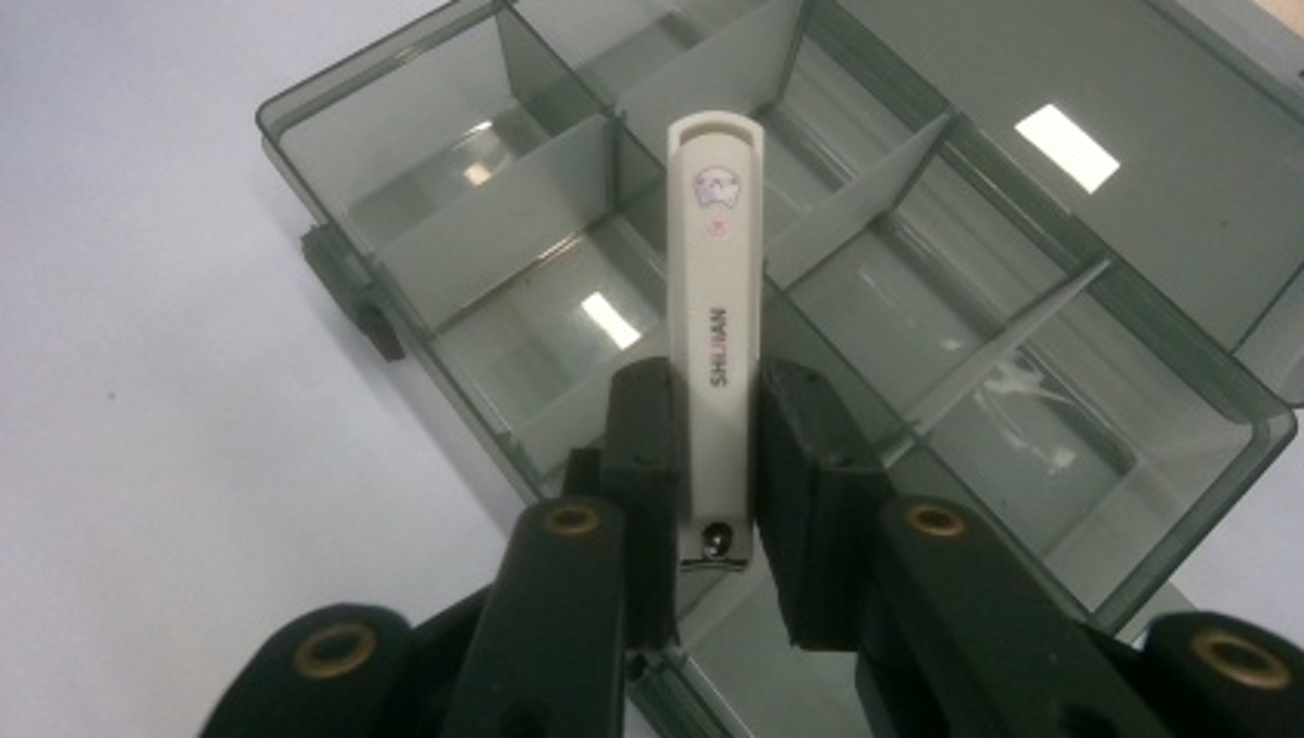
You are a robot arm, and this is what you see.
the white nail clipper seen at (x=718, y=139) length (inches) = 2.4
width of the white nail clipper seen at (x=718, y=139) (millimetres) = 11
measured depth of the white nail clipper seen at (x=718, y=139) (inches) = 3.4
